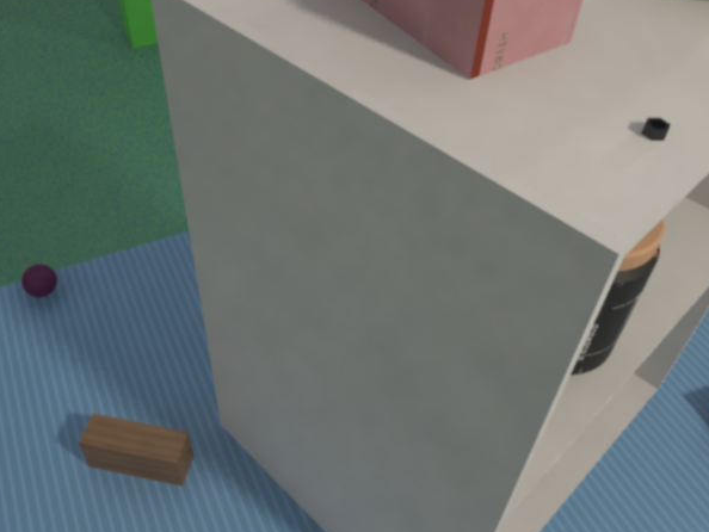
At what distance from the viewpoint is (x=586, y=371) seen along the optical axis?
1.672 feet

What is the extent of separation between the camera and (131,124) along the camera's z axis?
2.25 metres

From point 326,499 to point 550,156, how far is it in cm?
42.2

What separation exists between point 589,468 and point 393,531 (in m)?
0.26

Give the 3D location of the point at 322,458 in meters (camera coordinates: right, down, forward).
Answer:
(-0.026, 0.154, 0.585)

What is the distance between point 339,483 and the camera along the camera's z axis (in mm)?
587

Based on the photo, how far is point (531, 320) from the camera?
318mm

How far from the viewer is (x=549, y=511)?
69.7 centimetres

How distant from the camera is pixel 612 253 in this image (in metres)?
0.27

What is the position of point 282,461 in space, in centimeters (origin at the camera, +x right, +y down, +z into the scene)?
(-6.6, 17.7, 66.3)

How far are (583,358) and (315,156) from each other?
0.24m

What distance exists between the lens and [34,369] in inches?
30.69

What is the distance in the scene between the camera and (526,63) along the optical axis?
0.35 metres

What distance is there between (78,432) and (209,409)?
0.13 metres

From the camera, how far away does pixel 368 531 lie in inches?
23.49

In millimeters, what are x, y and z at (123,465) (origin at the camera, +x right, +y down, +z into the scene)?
(-221, 191, 690)
